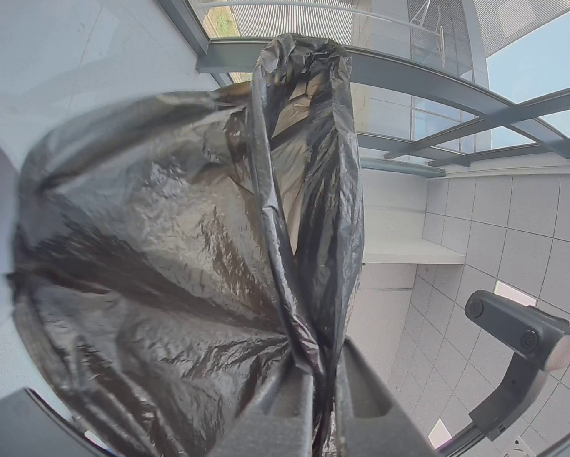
Taking 4.3 meters as the threshold, is point (470, 344) beyond it from the camera? Answer: Nope
Taking 5.3 meters as the threshold, is point (481, 256) beyond it from the camera? Answer: Nope
Taking 2 meters as the threshold, is point (413, 280) beyond it from the camera? Answer: Yep
Taking 1 meter as the threshold, is point (516, 242) beyond it from the camera? Answer: Yep
